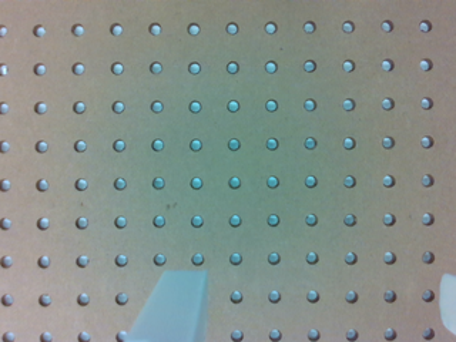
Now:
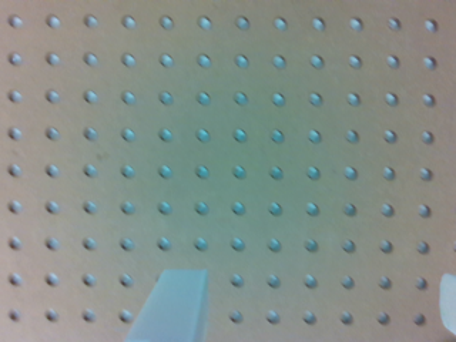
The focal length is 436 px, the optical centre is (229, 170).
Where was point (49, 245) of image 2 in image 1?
out of view
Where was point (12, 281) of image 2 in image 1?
out of view
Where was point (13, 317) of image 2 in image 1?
out of view
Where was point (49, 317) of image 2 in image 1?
out of view
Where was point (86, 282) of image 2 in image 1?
out of view
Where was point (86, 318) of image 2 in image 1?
out of view
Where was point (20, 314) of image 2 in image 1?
out of view
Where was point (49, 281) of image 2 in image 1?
out of view
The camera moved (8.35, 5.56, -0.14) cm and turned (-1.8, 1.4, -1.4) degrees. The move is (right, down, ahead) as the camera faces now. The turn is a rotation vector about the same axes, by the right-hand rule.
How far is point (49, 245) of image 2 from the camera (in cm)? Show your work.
In image 1: out of view, so can't triangulate
Estimated depth: about 28.5 cm
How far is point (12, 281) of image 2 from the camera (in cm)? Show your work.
In image 1: out of view, so can't triangulate
Estimated depth: about 28.6 cm
